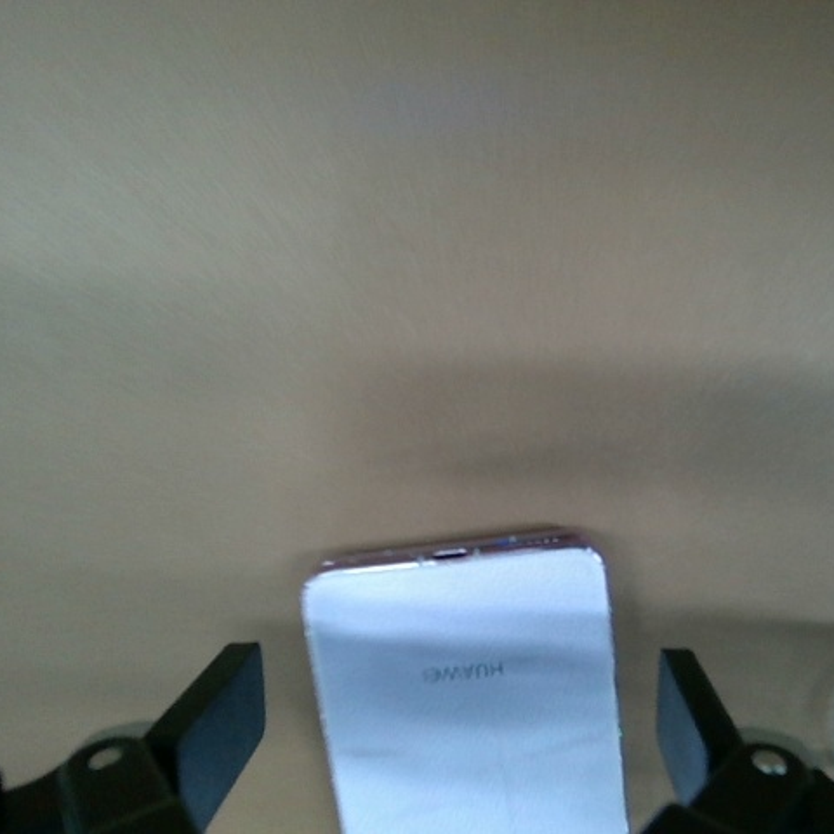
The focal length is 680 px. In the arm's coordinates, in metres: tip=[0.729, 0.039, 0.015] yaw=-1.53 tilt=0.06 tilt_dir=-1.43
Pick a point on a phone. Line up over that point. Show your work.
Phone: at (463, 655)
Where the gripper would land: (467, 649)
Error right in the picture ≈ -0.001 m
Error up in the picture ≈ -0.002 m
Picture right, in the arm's axes = (cos(yaw), sin(yaw)) = (cos(-1.53), sin(-1.53)) = (0.041, -0.999)
Picture up, in the arm's axes = (-sin(yaw), cos(yaw)) = (0.999, 0.041)
Move = error right · picture right + error up · picture up = -0.001 · (0.041, -0.999) + (-0.002) · (0.999, 0.041) = (-0.002, 0.001) m
Goal = tip + move = (0.729, 0.039) + (-0.002, 0.001) = (0.727, 0.040) m
Distance to move = √((-0.002)² + 0.001²) = 0.002 m
Lined up before the move (within 0.02 m)? 0.002 < 0.02, so yes
